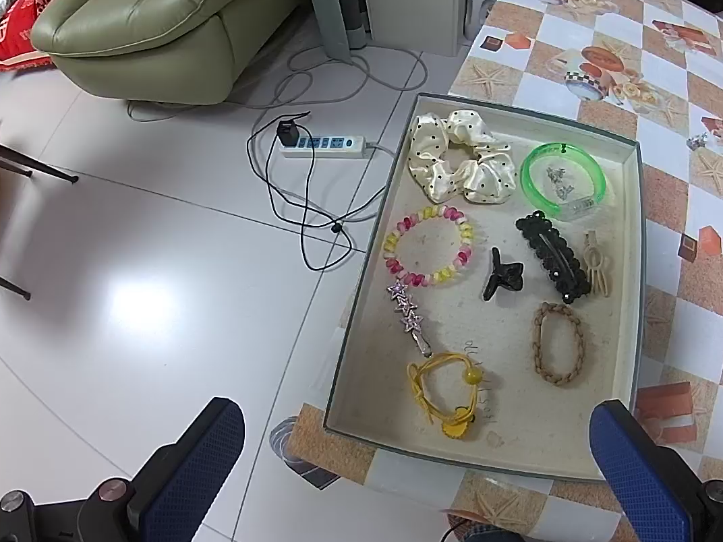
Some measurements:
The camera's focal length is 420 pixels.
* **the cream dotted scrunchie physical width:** 87 mm.
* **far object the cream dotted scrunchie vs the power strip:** The power strip.
